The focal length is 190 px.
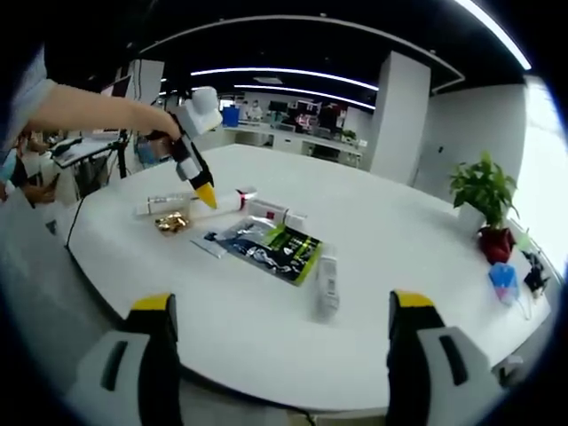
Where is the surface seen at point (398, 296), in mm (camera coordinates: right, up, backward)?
(67, -50, -85)

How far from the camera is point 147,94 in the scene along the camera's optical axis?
9.326 ft

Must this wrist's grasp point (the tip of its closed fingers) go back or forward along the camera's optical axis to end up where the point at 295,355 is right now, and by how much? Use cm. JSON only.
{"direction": "forward", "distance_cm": 2.1}

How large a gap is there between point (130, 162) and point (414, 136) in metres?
3.603

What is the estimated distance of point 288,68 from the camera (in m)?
3.571

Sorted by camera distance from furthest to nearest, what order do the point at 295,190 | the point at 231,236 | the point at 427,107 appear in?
the point at 427,107
the point at 295,190
the point at 231,236

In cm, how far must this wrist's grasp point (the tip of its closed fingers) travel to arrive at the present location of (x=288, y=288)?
11.4

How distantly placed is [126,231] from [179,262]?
0.491 feet

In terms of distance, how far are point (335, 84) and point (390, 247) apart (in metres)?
5.423

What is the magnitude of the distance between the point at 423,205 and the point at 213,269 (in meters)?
0.898

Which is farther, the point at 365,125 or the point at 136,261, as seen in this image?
the point at 365,125

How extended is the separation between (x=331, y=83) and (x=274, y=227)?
5463 millimetres

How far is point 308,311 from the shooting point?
0.664ft

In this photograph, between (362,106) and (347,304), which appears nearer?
(347,304)

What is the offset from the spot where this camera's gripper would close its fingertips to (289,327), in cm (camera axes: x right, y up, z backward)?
(-0.3, -7.4, -5.3)

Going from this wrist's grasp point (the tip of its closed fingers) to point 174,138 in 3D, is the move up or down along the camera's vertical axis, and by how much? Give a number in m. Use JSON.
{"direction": "up", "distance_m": 0.168}

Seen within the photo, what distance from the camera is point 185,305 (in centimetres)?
17.7

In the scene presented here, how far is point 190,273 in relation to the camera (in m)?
0.222

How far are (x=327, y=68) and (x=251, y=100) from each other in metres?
2.537

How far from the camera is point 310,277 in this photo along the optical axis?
255mm

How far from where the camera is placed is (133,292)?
165mm

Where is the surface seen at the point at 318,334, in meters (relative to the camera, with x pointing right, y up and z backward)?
(0.040, -0.138, -0.175)

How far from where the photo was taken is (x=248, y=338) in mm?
160

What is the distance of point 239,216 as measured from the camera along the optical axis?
376 mm

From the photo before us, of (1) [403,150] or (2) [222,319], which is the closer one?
(2) [222,319]

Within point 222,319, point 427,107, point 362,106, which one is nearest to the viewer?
point 222,319

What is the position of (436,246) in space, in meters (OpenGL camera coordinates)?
(0.428, -0.096, -0.381)
